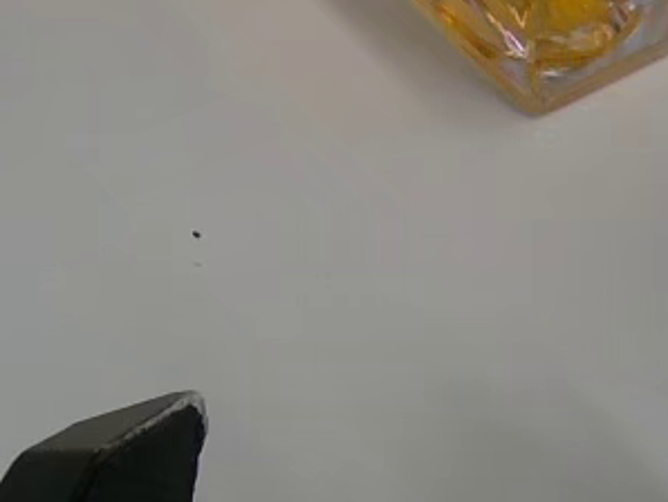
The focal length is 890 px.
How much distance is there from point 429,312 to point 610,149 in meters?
0.053

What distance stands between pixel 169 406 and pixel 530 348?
0.245 feet

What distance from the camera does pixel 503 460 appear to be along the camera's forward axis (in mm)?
137

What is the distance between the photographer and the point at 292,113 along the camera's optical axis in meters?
0.206

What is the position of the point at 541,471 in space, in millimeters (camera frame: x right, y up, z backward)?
(32, -35, -134)

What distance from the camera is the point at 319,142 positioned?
7.78 inches

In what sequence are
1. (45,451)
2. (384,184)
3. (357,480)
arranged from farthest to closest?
(384,184)
(357,480)
(45,451)

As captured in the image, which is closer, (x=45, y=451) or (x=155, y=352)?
(x=45, y=451)

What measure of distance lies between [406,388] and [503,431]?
1.8 cm

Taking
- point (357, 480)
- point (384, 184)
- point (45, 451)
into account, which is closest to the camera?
point (45, 451)

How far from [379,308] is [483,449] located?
1.41 inches

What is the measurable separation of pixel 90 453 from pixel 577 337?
9.6cm

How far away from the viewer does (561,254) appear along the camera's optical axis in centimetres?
16.2

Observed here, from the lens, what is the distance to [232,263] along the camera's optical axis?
0.178 meters

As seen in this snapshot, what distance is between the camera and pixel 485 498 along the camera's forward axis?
5.23 inches

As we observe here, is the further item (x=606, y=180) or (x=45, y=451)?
(x=606, y=180)

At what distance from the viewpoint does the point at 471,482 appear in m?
0.135

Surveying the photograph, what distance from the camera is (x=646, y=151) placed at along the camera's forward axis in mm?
174

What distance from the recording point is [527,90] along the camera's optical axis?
18.9cm

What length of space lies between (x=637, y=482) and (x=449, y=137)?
8.7cm

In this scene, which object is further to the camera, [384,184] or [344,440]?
[384,184]

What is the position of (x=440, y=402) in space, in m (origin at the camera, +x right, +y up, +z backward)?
(0.018, -0.025, -0.146)

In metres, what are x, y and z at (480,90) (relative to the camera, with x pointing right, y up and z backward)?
(0.033, 0.035, -0.197)
